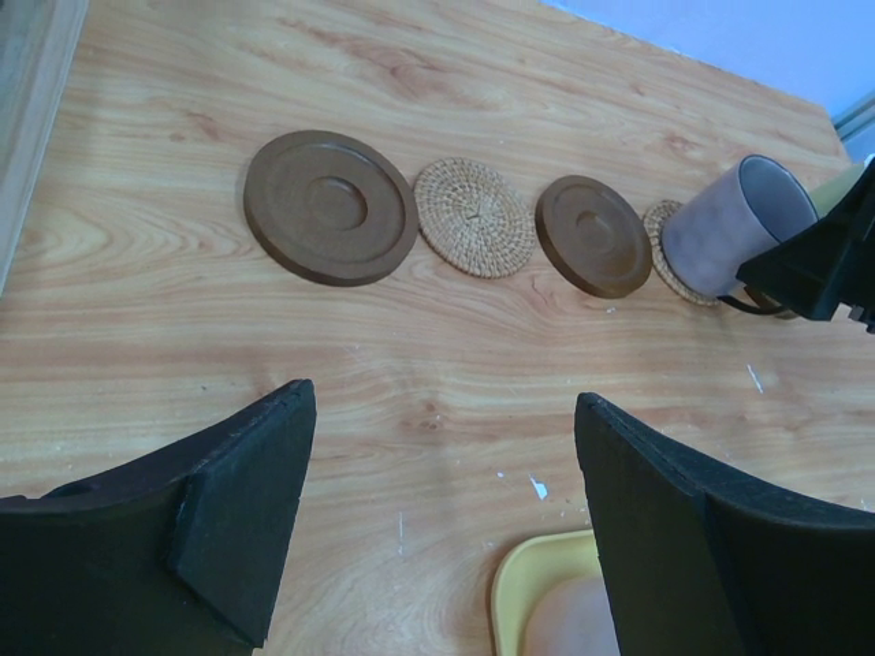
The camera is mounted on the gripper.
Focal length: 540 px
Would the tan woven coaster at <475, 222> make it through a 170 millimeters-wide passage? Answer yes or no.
yes
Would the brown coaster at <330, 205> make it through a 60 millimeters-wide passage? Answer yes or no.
no
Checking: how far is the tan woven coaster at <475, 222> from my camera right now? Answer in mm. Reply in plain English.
About 384 millimeters.
